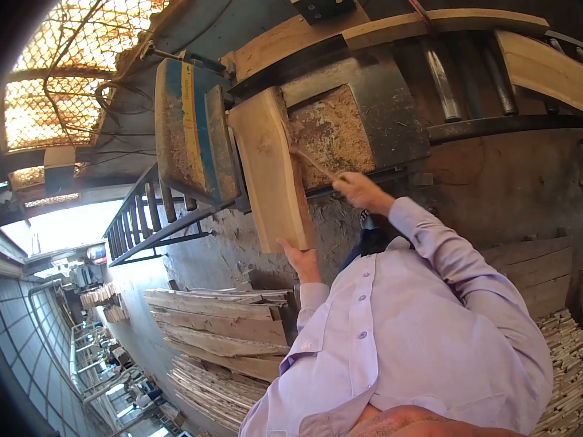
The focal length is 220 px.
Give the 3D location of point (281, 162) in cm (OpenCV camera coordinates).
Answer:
(-3.3, -16.7, 65.2)

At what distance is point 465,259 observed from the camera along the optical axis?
313mm

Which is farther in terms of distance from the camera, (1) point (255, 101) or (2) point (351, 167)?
(1) point (255, 101)

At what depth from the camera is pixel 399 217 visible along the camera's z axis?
0.431m

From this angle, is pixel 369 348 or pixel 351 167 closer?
pixel 369 348

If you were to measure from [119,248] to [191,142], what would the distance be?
1971 millimetres

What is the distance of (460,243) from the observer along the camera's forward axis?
334 mm

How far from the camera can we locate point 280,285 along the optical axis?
6.131ft

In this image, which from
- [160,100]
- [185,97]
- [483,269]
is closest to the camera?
[483,269]

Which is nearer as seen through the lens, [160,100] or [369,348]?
[369,348]

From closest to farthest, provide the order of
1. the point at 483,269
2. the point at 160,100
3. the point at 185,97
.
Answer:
the point at 483,269 → the point at 160,100 → the point at 185,97

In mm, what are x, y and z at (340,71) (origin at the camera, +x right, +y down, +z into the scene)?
(132, -443, 549)

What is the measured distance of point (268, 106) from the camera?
0.650 metres

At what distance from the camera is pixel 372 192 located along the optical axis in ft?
1.500

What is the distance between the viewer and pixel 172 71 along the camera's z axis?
0.500 meters

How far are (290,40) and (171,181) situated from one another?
24.68 inches

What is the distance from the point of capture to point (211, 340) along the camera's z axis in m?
1.961

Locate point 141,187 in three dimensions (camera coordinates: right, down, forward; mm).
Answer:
(-1037, -223, 1275)

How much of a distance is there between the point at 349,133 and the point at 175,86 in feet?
1.770

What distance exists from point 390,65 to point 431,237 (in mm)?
488

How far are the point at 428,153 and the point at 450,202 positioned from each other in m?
1.010

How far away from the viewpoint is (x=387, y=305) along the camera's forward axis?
0.281m

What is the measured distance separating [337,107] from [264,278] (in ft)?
5.388
